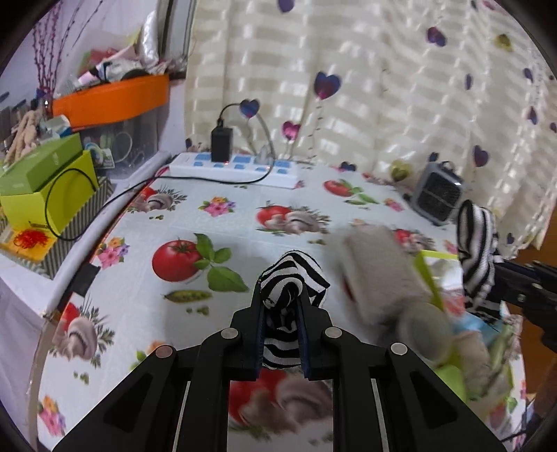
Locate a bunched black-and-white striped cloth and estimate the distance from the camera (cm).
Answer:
[292,274], 10.8 cm

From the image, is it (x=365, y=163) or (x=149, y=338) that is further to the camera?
(x=365, y=163)

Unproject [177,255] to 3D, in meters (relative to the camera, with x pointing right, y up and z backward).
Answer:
(-0.127, -0.025, -0.251)

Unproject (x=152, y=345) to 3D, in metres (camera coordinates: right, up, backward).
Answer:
(-0.123, -0.108, -0.165)

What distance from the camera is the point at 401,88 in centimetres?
34.7

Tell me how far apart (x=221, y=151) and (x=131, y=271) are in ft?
0.897

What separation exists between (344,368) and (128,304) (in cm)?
23.2

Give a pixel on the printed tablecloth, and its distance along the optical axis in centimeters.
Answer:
(195,208), 32.4 centimeters

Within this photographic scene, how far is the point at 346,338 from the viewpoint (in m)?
0.073

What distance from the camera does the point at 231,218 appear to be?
1.045 feet

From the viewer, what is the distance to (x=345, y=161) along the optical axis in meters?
0.511

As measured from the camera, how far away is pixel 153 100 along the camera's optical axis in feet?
1.073

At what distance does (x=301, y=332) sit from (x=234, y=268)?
18.3 centimetres

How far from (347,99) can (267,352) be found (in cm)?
47.6

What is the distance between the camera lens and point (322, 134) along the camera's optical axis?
0.454m

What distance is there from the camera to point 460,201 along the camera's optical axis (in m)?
0.359

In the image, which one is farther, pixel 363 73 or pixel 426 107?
pixel 426 107

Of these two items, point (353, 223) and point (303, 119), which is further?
point (303, 119)

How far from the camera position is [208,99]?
15.99 inches
